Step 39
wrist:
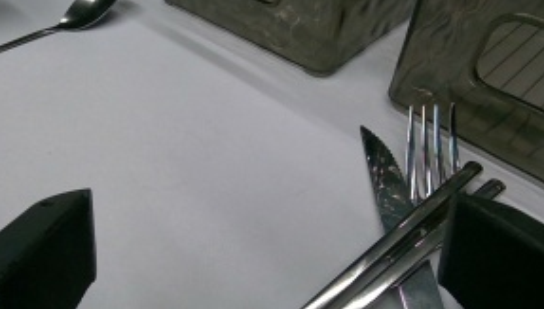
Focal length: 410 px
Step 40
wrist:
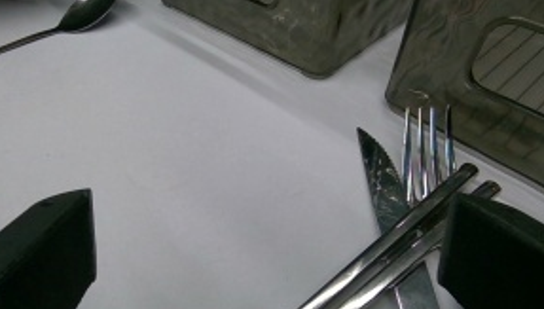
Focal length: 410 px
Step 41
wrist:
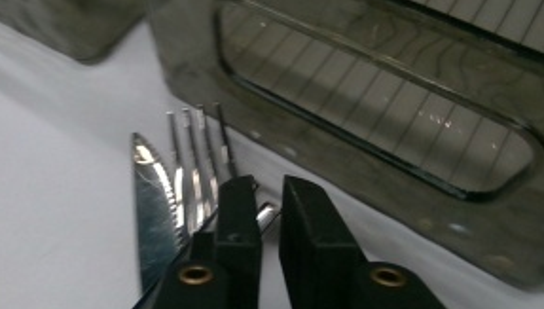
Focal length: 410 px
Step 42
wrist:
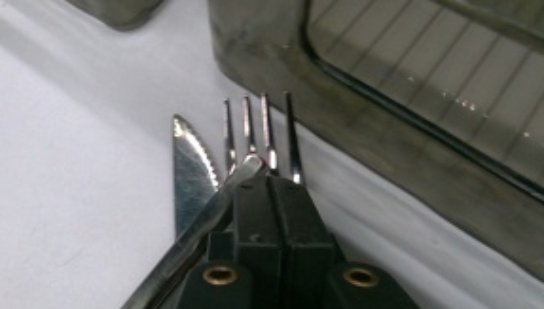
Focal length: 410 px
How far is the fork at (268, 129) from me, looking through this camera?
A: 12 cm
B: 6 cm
A
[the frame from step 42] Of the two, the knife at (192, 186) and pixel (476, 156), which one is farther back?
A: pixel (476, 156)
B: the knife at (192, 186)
B
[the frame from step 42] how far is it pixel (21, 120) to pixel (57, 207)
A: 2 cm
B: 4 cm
B
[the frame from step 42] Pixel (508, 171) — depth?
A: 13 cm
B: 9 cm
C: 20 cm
B
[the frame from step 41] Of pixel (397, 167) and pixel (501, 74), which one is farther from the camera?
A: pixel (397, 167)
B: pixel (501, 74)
A
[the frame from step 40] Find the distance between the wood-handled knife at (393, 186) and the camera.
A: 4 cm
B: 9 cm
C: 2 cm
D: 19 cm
D
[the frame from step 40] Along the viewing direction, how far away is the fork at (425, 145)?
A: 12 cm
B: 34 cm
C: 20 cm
C
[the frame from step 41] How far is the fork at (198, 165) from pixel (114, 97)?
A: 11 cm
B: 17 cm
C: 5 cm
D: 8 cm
C
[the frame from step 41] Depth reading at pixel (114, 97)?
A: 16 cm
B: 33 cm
A
